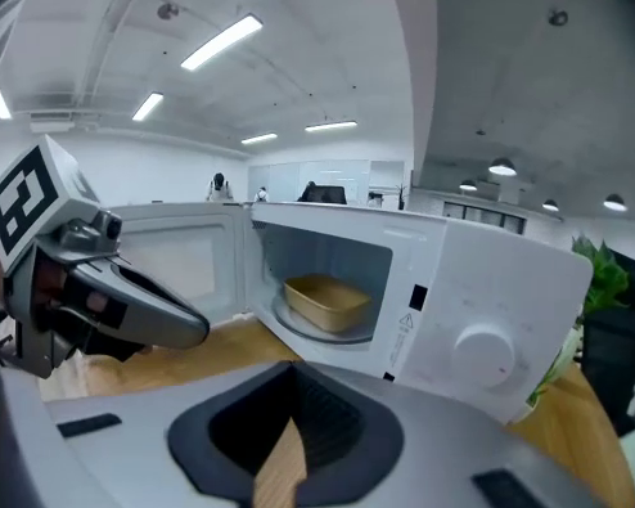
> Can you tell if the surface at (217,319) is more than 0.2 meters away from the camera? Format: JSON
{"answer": true}
